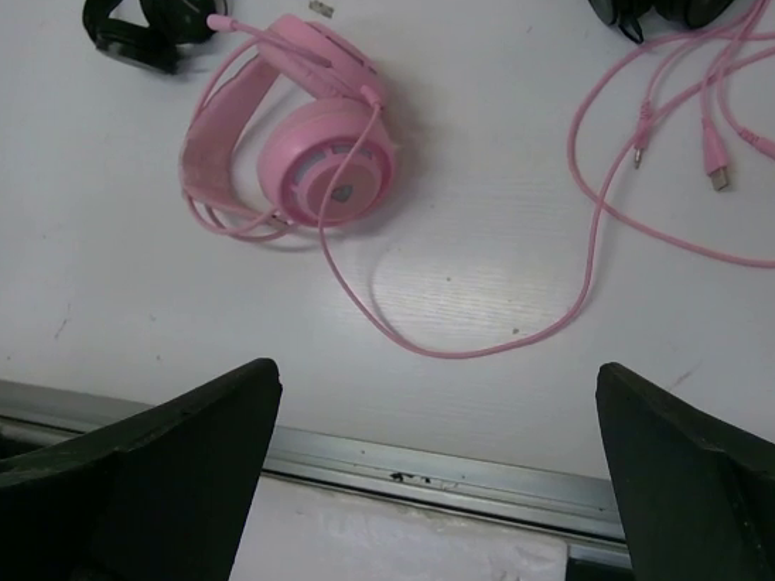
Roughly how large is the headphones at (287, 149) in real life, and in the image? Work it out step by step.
Physical span ≈ 17.9 cm
Opposite edges: (287, 14), (287, 232)
Span in the image = 232 − 14 = 218 px
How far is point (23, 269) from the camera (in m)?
0.61
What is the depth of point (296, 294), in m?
0.49
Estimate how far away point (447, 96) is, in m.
0.46
